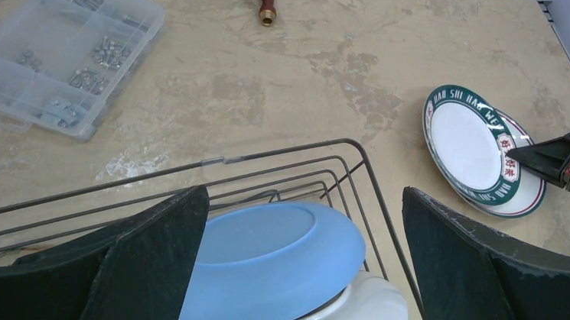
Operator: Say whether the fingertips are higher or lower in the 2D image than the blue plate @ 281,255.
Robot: Higher.
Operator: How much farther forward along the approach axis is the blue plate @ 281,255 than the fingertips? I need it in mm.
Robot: 16 millimetres.
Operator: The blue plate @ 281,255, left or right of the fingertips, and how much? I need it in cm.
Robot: Left by 2.1 centimetres.
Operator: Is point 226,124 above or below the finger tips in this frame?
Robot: Above.
